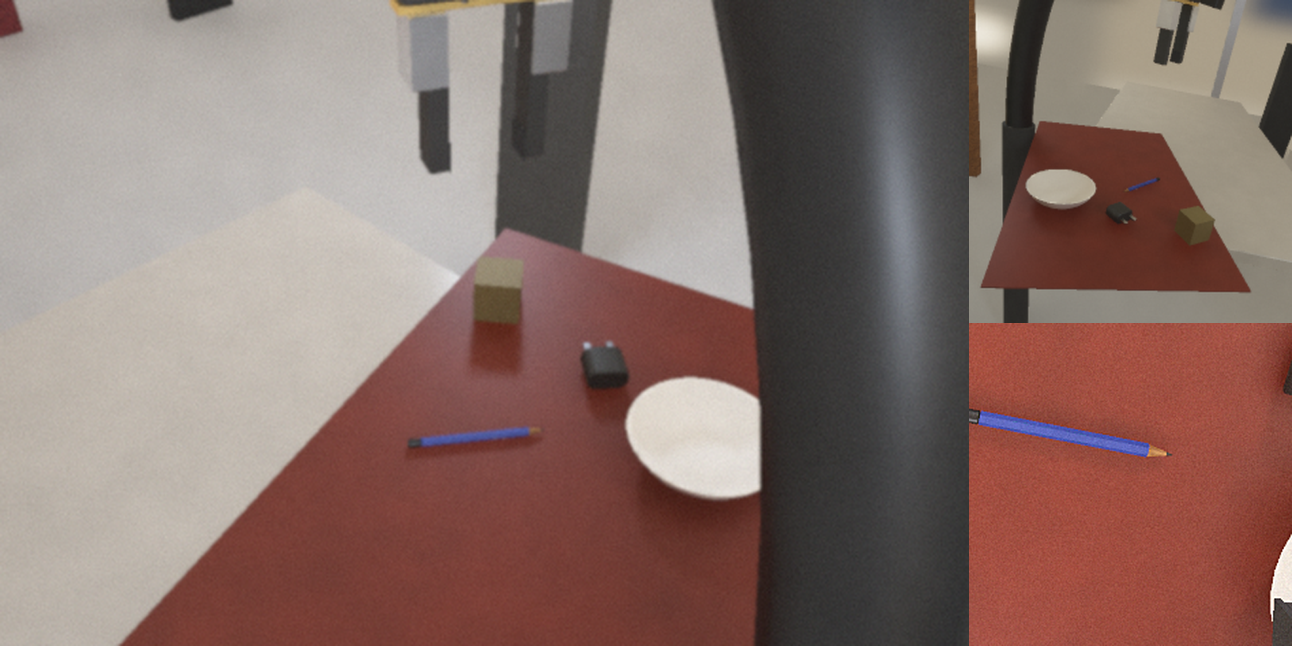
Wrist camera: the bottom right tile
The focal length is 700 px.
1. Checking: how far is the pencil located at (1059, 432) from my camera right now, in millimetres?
378
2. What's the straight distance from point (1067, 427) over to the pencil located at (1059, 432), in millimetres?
9
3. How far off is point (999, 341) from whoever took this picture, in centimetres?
37
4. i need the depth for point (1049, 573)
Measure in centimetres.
40
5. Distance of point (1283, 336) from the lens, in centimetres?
39
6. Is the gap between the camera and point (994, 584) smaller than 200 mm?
no
